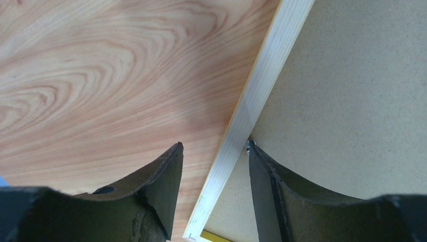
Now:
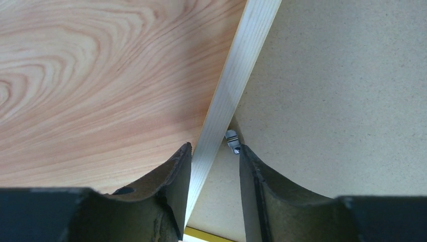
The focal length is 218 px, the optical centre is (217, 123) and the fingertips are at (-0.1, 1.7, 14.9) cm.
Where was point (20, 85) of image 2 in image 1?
[65, 90]
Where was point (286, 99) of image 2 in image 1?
[305, 113]
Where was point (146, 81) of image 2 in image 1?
[174, 91]
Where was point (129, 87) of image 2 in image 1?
[159, 95]
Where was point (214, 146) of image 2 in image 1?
[235, 154]
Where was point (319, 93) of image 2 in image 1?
[339, 108]
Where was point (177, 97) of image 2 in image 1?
[202, 106]
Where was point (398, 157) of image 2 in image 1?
[420, 174]
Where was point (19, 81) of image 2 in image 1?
[64, 87]
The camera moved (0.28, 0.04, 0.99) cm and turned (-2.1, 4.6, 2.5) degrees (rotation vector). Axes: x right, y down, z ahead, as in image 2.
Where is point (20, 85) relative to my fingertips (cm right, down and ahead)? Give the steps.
Match in image 1: (65, 90)
Lens distortion: small
Corrected for the turn = (65, 90) rotated by (2.1, -4.6, -2.5) degrees = (35, 87)
Parallax in x = 35 - 20 = 15 px
Pixels from centre = 35 - 217 = -182 px
Depth = (focal length × move right - pixels from centre × move ahead) / parallax = (218 × 0.28 - (-182) × 0.99) / 15 = (61.04 - (-180.18)) / 15 = 241.22 / 15 = 16.1 cm
Right of the camera ≈ -14.7 cm
Down from the camera ≈ -2.8 cm
From the fingertips = (right, down, depth) - fingertips = (-14.7, -2.8, 16.1) - (-0.1, 1.7, 14.9) = (-14.6, -4.5, 1.2) cm
If I closed now, would that point be between the fingertips? no
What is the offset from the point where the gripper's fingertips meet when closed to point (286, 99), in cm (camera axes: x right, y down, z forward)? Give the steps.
Match in image 1: (305, 113)
Lens distortion: small
Corrected for the turn = (305, 113) rotated by (2.1, -4.6, -2.5) degrees = (285, 102)
Parallax in y = 102 - 99 = 3 px, too small to triangulate
Estimated depth ≈ 13.5 cm
Right of the camera = (x - centre x) × depth / focal length = (286 - 217) × 13.5 / 218 = 4.3 cm
Down from the camera = (y - centre y) × depth / focal length = (99 - 123) × 13.5 / 218 = -1.5 cm
From the fingertips = (right, down, depth) - fingertips = (4.3, -1.5, 13.5) - (-0.1, 1.7, 14.9) = (4.4, -3.2, -1.4) cm
If I closed now, would that point be between the fingertips? no
